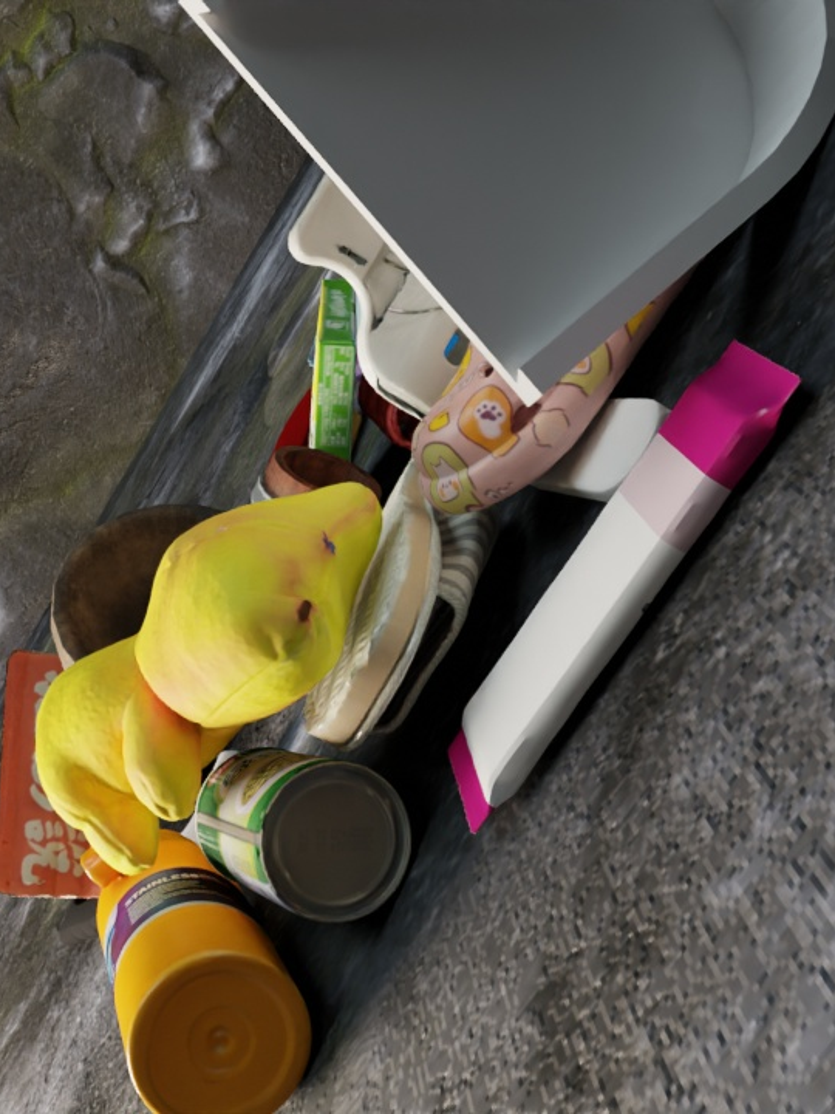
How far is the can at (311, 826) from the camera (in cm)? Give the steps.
Edge pixels: (208, 775), (401, 881)
True span ≈ 9.8 cm
Apparent span = sqrt((401 - 208)^2 + (881 - 775)^2) = 220 px
Focal length ≈ 1420 px
Depth = focal length * true span / apparent span = 1420 * 9.8 / 220 = 63.3 cm
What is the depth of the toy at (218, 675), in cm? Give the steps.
Edge pixels: (368, 488), (62, 819)
True span ≈ 20.2 cm
Apparent span = sqrt((368 - 62)^2 + (819 - 488)^2) = 451 px
Depth = focal length * true span / apparent span = 1420 * 20.2 / 451 = 63.6 cm
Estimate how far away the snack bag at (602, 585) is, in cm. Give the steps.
Edge pixels: (770, 358), (459, 791)
True span ≈ 19.7 cm
Apparent span = sqrt((770 - 459)^2 + (791 - 358)^2) = 533 px
Depth = focal length * true span / apparent span = 1420 * 19.7 / 533 = 52.5 cm
